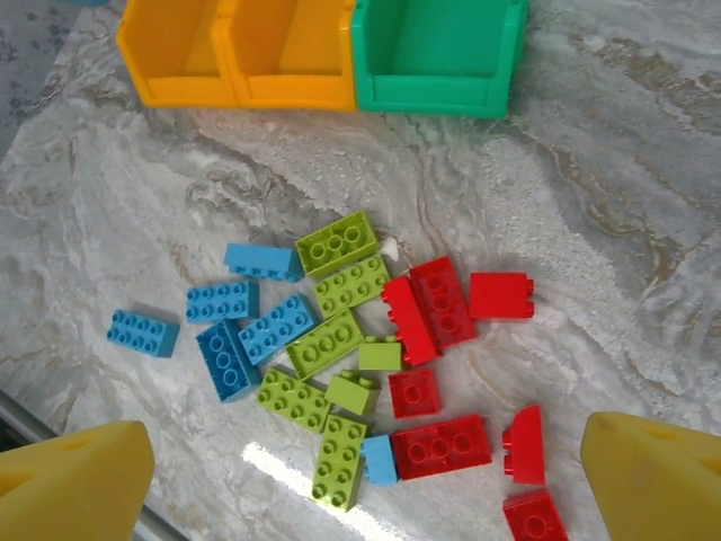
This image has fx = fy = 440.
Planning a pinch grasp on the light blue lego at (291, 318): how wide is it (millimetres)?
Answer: 30 mm or so.
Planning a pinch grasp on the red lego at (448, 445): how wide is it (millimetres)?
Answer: 32 mm or so.
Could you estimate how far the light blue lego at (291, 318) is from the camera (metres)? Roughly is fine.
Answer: Its depth is about 0.36 m.
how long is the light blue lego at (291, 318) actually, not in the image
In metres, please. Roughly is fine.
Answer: It measures roughly 0.07 m.
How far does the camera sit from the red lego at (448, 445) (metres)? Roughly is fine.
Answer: About 0.30 m from the camera.
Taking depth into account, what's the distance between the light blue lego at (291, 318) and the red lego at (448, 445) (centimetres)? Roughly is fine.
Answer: About 15 cm, straight-line.
